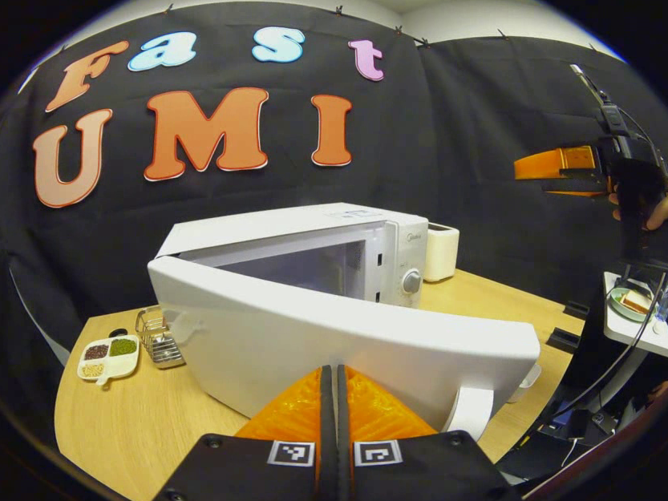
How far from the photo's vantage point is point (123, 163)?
501 mm

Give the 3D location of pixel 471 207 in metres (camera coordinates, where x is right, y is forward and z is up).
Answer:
(0.639, 1.055, 0.234)

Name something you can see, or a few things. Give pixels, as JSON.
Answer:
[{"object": "wire rack", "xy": [161, 341]}, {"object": "light wooden table", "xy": [152, 431]}, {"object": "white microwave oven", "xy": [329, 256]}, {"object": "white side stand", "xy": [657, 336]}]

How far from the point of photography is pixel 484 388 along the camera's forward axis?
105mm

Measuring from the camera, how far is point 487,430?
221 mm

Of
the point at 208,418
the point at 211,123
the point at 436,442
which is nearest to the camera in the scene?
the point at 436,442

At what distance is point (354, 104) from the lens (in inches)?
33.31

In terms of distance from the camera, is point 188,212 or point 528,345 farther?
point 188,212

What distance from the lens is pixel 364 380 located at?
0.385 feet

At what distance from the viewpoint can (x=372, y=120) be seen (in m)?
0.91

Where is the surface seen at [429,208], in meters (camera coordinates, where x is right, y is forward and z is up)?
(0.468, 1.185, 0.236)

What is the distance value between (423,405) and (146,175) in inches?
31.49

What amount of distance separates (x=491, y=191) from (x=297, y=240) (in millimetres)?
1022

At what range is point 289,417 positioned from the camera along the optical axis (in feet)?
0.28

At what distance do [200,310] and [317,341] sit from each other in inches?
4.43

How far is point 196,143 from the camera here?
60.0 centimetres

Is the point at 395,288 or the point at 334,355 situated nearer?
the point at 334,355

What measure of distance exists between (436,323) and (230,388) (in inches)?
9.61
